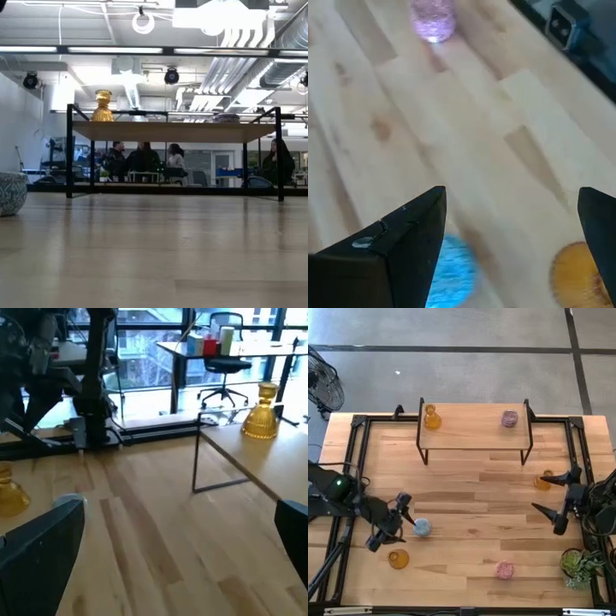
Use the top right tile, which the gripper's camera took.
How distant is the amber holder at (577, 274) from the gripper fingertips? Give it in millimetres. 216 millimetres
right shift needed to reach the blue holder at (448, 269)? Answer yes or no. no
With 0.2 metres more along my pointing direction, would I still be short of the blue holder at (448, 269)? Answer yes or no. no
